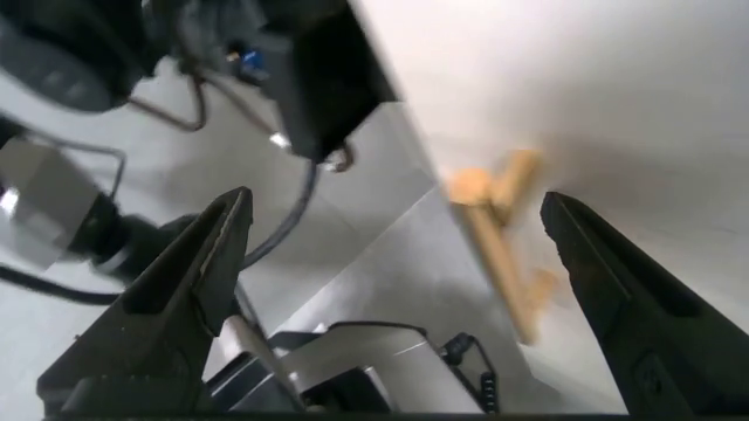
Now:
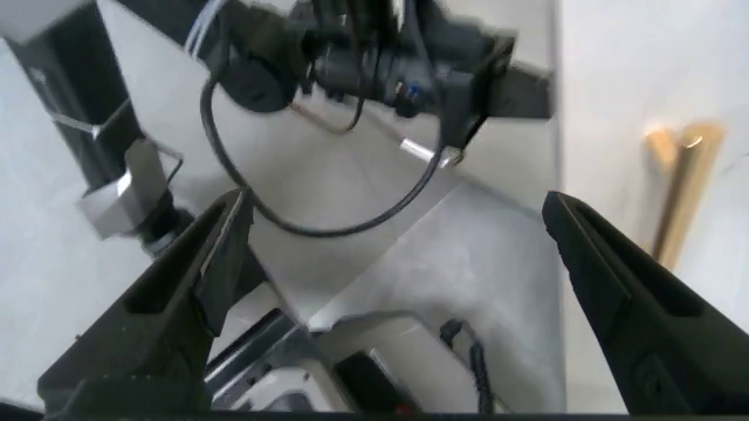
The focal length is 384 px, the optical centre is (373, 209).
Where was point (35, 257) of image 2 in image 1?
out of view
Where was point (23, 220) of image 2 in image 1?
out of view
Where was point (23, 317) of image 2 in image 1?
out of view
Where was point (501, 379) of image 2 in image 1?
out of view
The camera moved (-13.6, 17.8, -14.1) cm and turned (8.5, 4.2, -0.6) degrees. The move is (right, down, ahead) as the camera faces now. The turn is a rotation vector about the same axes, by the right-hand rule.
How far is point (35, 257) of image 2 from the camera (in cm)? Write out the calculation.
In image 1: out of view, so can't triangulate
Depth ≈ 56.5 cm
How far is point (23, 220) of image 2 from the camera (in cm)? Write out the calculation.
In image 1: out of view, so can't triangulate
Depth ≈ 53.7 cm
